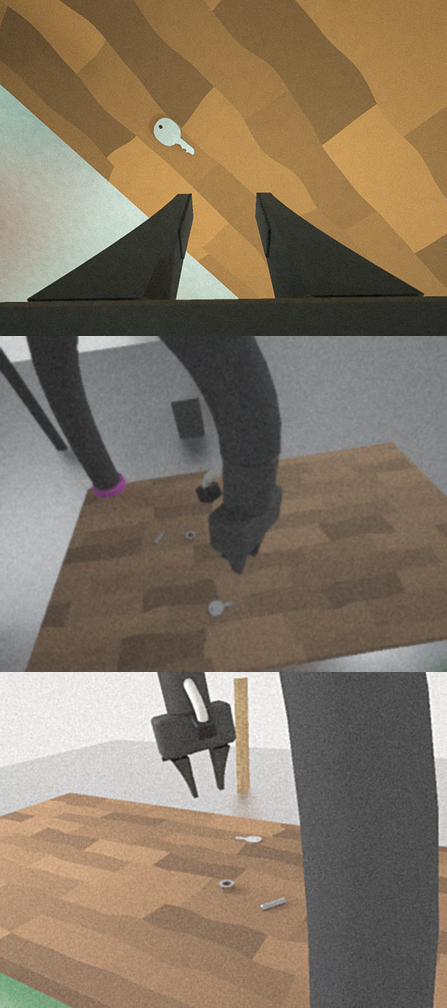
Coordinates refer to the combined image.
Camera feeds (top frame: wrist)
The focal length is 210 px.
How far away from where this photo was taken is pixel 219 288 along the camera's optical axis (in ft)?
4.353

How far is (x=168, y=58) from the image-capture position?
7.08 inches

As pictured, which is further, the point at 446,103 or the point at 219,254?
the point at 219,254

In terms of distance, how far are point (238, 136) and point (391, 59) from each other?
0.423ft

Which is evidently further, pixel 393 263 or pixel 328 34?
pixel 393 263

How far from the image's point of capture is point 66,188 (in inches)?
47.70

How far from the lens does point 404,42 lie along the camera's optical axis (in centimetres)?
15.0

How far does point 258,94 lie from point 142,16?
0.114m

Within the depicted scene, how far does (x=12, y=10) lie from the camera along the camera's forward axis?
18.6cm

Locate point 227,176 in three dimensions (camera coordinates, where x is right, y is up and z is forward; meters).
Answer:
(0.005, -0.009, 0.214)

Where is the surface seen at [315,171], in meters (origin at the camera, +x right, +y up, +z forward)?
(0.087, -0.003, 0.197)

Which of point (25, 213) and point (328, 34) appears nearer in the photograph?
point (328, 34)

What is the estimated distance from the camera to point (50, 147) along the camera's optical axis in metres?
1.118

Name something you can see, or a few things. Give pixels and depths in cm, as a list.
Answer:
- key (170,134): 20.3 cm

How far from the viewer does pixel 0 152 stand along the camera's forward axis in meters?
1.188

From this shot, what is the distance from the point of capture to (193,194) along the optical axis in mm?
230

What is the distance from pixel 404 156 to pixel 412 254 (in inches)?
4.39

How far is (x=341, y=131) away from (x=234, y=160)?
9.8 centimetres
